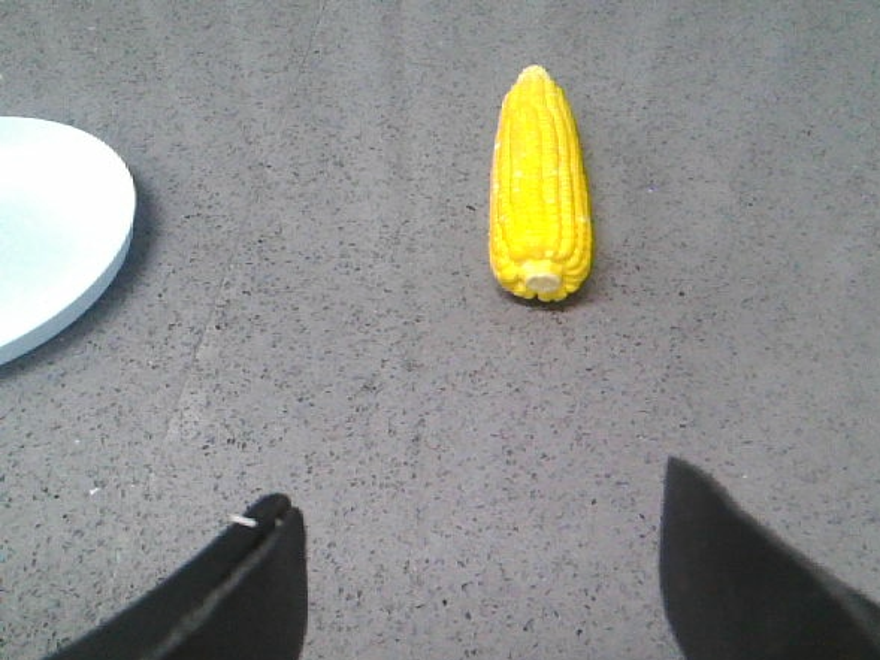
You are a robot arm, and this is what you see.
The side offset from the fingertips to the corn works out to 1.2 in to the right.
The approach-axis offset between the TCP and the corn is 10.7 in.
